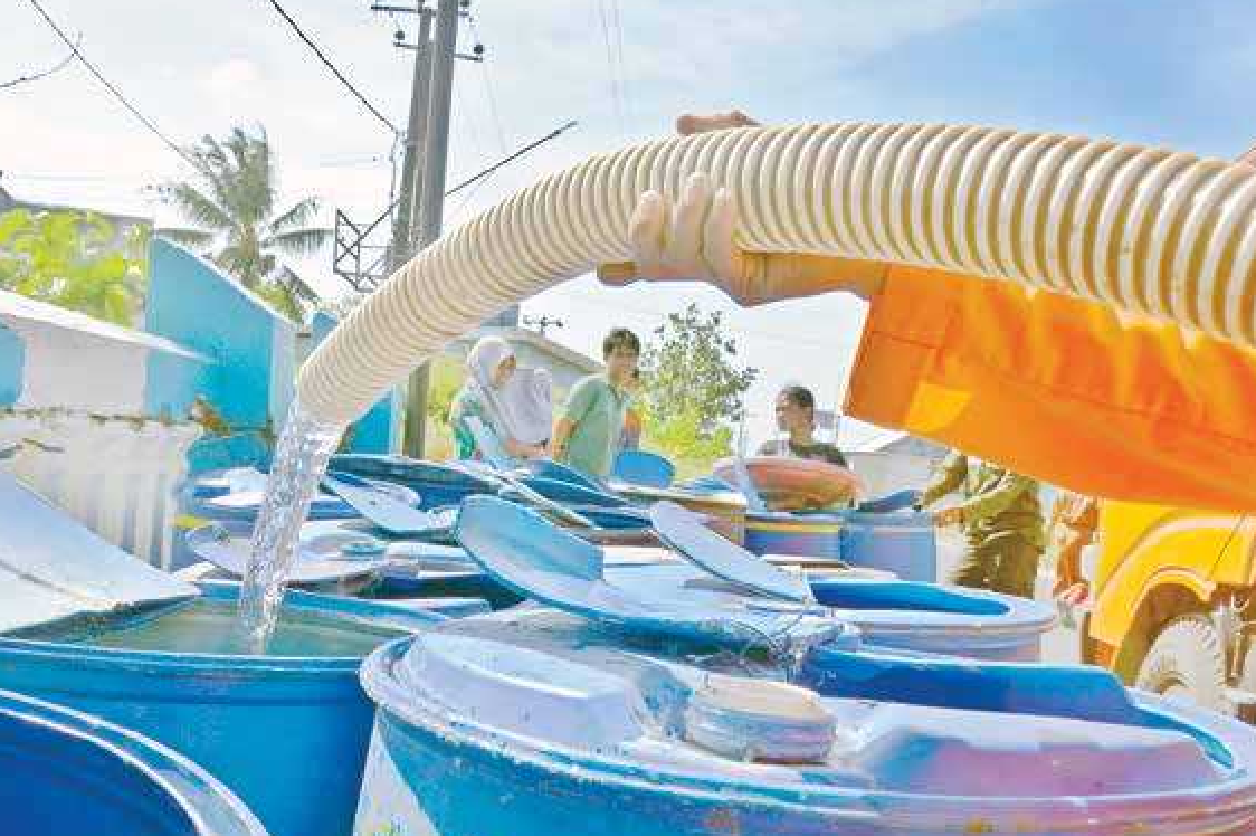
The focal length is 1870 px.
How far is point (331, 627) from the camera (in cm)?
293.8
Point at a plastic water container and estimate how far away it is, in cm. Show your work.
Location: (939, 618)
Opposite edges: (816, 597), (1047, 631)
Size in the image = sqrt((1047 - 816)^2 + (631 - 597)^2) = 233 px
Physical size ≈ 34.6 cm
Distance from the camera = focal length * physical size / size in the image = 1870 * 34.6 / 233 = 277.7 cm
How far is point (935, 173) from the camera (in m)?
2.101
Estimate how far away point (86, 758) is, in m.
1.889
